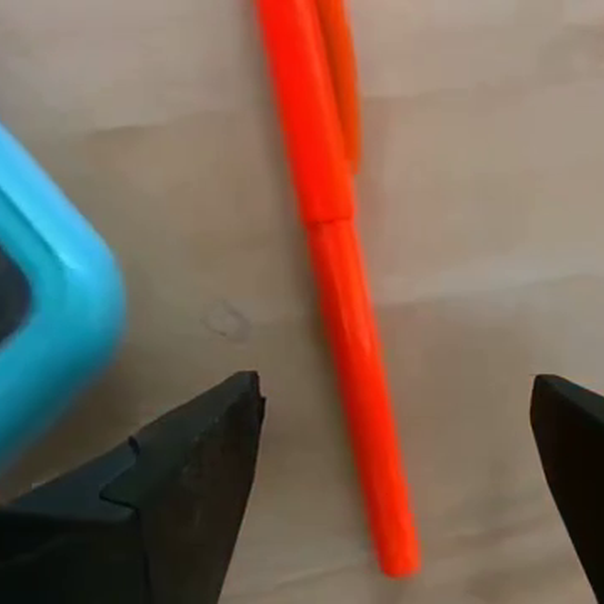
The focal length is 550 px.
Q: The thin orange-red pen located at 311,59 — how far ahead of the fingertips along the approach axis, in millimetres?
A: About 23 mm.
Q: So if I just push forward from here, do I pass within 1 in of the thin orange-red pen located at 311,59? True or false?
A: False.
